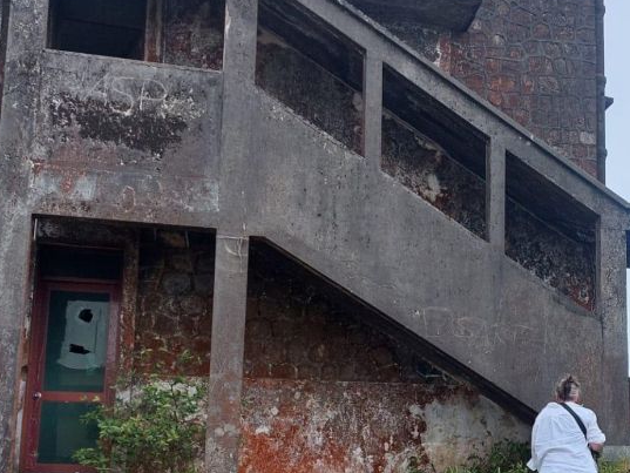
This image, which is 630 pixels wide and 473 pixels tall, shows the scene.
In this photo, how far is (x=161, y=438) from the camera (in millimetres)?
7861

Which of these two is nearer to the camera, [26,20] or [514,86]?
[26,20]

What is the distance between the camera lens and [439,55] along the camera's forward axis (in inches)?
418

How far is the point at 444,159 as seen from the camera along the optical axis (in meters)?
10.2

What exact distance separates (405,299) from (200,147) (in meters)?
2.26

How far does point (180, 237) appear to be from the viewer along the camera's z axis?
30.2 ft

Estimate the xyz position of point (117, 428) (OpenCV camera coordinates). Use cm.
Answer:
(-166, 162, 778)

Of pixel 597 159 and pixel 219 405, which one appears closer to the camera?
pixel 219 405

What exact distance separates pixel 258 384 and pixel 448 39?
14.7 feet

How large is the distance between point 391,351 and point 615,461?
7.97 ft

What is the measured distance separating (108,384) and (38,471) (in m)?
1.07

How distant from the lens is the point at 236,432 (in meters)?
7.76

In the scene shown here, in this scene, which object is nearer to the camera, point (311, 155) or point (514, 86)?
point (311, 155)

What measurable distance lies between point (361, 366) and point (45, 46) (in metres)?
4.33

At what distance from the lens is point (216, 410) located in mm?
7773

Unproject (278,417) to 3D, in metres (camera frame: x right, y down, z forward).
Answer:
(-0.36, 1.80, 9.21)

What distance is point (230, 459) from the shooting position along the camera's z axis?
25.3ft

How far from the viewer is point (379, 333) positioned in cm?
962

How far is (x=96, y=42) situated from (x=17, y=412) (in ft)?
13.7

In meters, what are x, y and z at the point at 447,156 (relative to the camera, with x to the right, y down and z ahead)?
(1.43, -0.86, 10.21)

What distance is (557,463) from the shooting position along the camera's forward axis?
6219 mm
